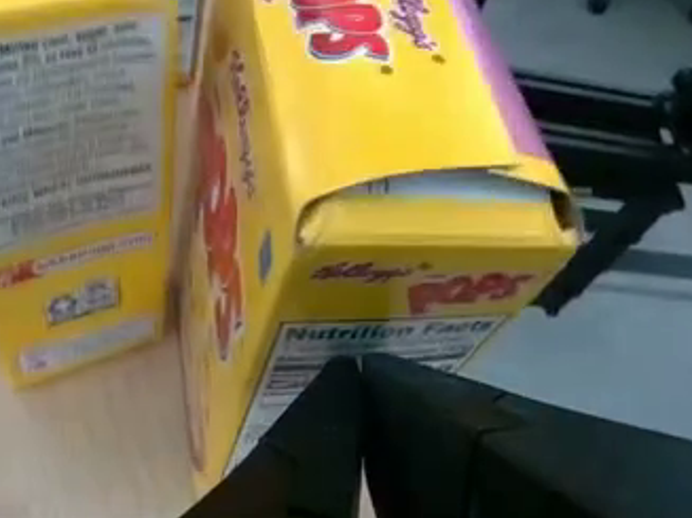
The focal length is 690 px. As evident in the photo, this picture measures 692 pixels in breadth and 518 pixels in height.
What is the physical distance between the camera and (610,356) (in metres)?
1.496

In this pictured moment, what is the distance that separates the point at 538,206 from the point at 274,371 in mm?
49

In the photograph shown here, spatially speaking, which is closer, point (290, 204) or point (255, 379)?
point (290, 204)

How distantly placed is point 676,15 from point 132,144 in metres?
2.734

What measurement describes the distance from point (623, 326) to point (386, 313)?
157.2 cm

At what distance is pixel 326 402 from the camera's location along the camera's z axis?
88 millimetres

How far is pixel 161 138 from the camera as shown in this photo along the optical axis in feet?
0.396

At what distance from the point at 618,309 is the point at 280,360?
1594 millimetres

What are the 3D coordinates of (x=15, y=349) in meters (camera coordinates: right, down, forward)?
(-0.079, 0.022, 0.157)

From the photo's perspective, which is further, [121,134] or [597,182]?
[597,182]

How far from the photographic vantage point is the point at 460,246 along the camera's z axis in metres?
0.095

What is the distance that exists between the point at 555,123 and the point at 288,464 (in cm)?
49.5

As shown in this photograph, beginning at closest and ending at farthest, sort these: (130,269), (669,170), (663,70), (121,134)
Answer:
(121,134) → (130,269) → (669,170) → (663,70)

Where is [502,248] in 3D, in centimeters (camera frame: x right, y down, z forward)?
(2.2, -0.1, 9.8)

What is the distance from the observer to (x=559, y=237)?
0.330 ft

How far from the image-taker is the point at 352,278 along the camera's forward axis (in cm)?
9.7

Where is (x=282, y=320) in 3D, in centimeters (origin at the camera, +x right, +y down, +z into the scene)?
(-1.0, 0.9, 10.3)

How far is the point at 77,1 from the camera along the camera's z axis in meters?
0.090

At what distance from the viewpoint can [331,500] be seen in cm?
6.4

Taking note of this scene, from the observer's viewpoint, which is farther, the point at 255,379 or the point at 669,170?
the point at 669,170

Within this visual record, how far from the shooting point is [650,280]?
1662 mm

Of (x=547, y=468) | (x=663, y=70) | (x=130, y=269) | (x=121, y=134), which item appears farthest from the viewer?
(x=663, y=70)
